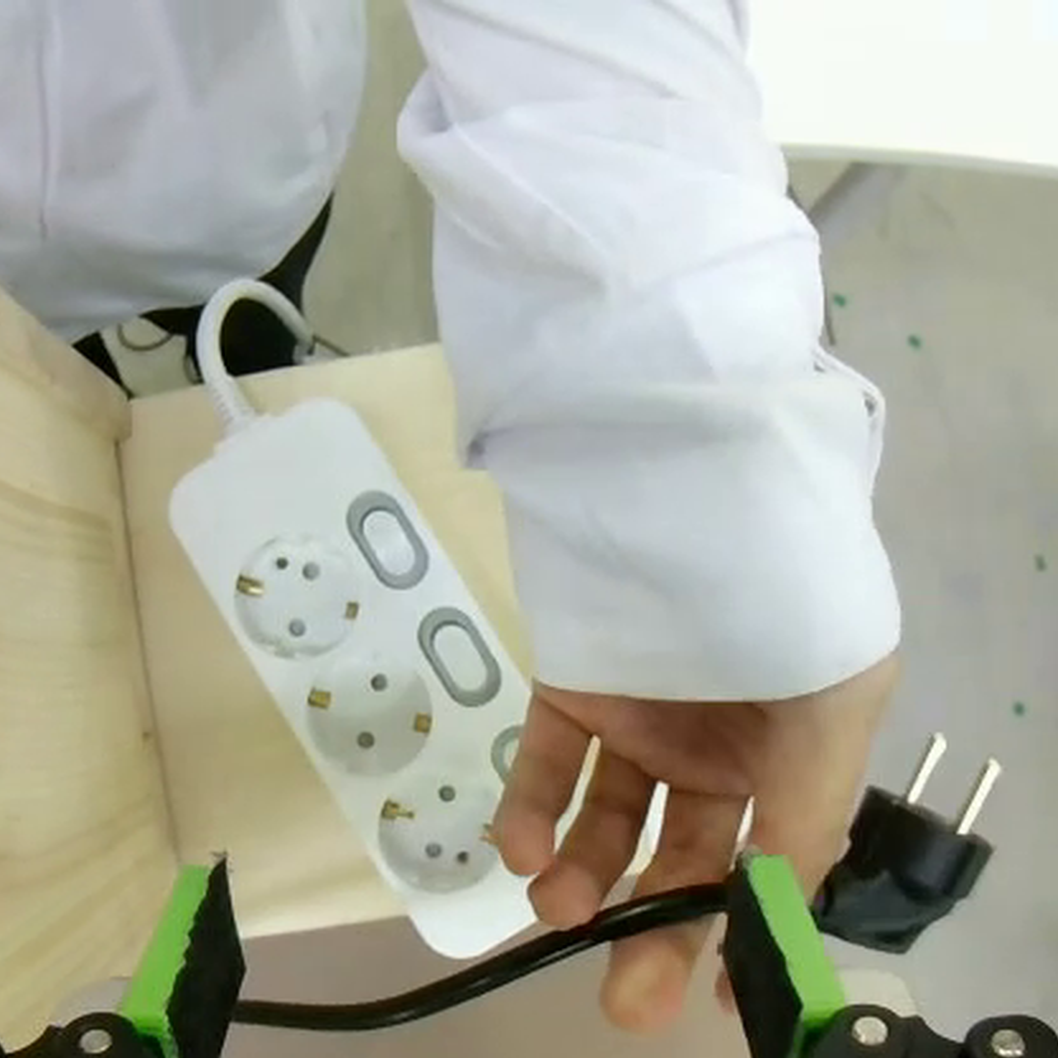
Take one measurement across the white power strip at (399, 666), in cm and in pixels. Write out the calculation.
Physical span ≈ 6.8 cm
Opposite edges: (295, 731), (484, 615)
Span in the image = √((484 - 295)² + (731 - 615)²) = 222 px
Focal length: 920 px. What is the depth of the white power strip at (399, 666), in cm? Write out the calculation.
Distance from the camera = focal length · physical span / span in the image = 920 · 6.8 / 222 = 28.2 cm
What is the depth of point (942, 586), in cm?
134.1
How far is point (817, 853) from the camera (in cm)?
18.4
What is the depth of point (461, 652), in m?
0.28
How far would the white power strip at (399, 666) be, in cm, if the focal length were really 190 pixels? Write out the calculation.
Distance from the camera = focal length · physical span / span in the image = 190 · 6.8 / 222 = 5.8 cm
